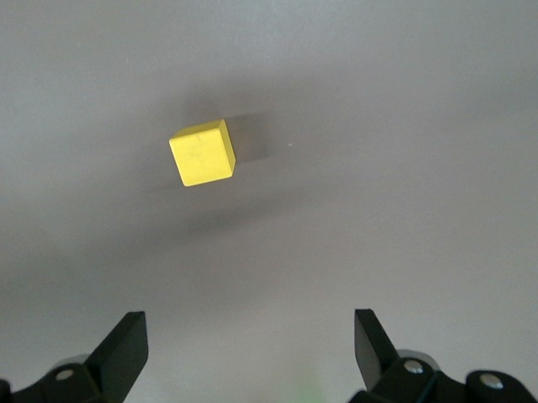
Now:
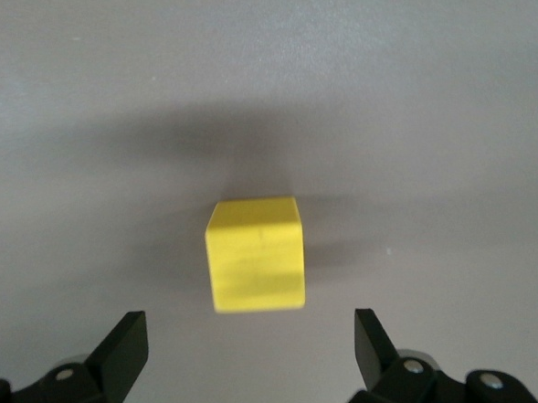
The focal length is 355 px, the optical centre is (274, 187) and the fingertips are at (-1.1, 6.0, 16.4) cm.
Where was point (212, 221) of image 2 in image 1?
[173, 136]
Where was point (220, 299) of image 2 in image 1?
[185, 178]
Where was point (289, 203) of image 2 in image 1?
[218, 122]
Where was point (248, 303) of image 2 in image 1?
[201, 179]
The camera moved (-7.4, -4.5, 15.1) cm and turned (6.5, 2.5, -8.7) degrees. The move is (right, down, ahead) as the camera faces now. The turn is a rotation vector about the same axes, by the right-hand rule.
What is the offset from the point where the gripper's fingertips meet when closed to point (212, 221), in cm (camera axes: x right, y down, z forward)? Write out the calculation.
In image 1: (173, 136)
Lens distortion: small
Without the rotation = (173, 136) rotated by (-6.5, -2.5, 8.7) degrees = (163, 160)
Disparity in y = 160 − 221 = -61 px
Pixels from centre = 160 − 187 = -27 px
Depth = (focal length × move down − pixels from centre × move ahead) / disparity = (355 × (-4.5) − (-27) × 15.1) / (-61) = (-1597.5 − (-407.7)) / (-61) = -1189.8 / (-61) = 19.5 cm
Right of the camera = (x − centre x) × depth / focal length = (212 − 274) × 19.5 / 355 = -3.4 cm
Down from the camera = (y − centre y) × depth / focal length = (221 − 187) × 19.5 / 355 = 1.9 cm
From the fingertips = (right, down, depth) − fingertips = (-3.4, 1.9, 19.5) − (-1.1, 6.0, 16.4) = (-2.3, -4.1, 3.1) cm
Between the fingers? no
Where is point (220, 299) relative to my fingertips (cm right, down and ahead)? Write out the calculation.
In image 1: (185, 178)
Lens distortion: small
Without the rotation = (185, 178) rotated by (-6.5, -2.5, 8.7) degrees = (168, 204)
Disparity in y = 204 − 299 = -95 px
Pixels from centre = 204 − 187 = 17 px
Depth = (focal length × move down − pixels from centre × move ahead) / disparity = (355 × (-4.5) − 17 × 15.1) / (-95) = (-1597.5 − 256.7) / (-95) = -1854.2 / (-95) = 19.5 cm
Right of the camera = (x − centre x) × depth / focal length = (220 − 274) × 19.5 / 355 = -3.0 cm
Down from the camera = (y − centre y) × depth / focal length = (299 − 187) × 19.5 / 355 = 6.2 cm
From the fingertips = (right, down, depth) − fingertips = (-3.0, 6.2, 19.5) − (-1.1, 6.0, 16.4) = (-1.9, 0.2, 3.1) cm
Between the fingers? no
